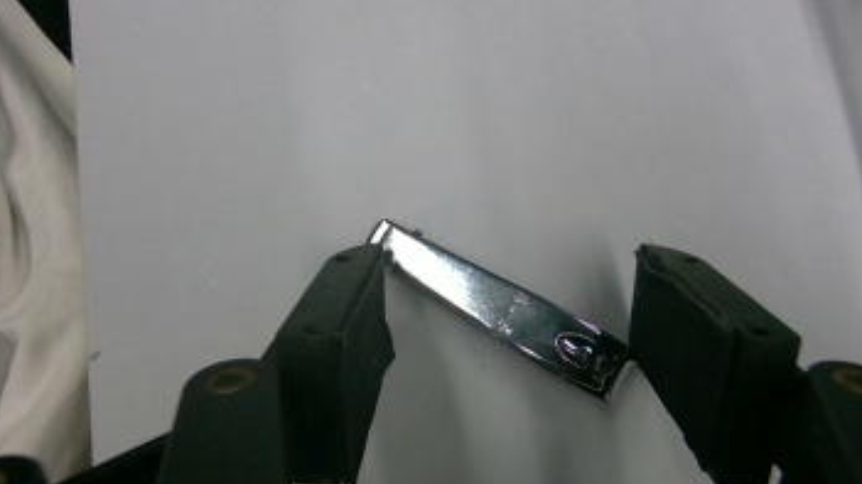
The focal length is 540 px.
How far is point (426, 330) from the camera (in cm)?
11.0
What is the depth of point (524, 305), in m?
0.102
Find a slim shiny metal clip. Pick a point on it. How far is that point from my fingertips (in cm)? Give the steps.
Where the fingertips would meet: at (505, 283), depth ≈ 11.2 cm
Slim shiny metal clip: at (561, 340), depth ≈ 10.0 cm
Ahead = object depth − fingertip depth = 10.0 − 11.2 = -1.2 cm
Right of the fingertips ≈ 0.9 cm
Down from the fingertips ≈ 1.0 cm
Distance = √(ahead² + right² + down²) = √((-1.2)² + 0.9² + 1.0²) = 1.8 cm
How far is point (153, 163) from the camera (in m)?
0.115
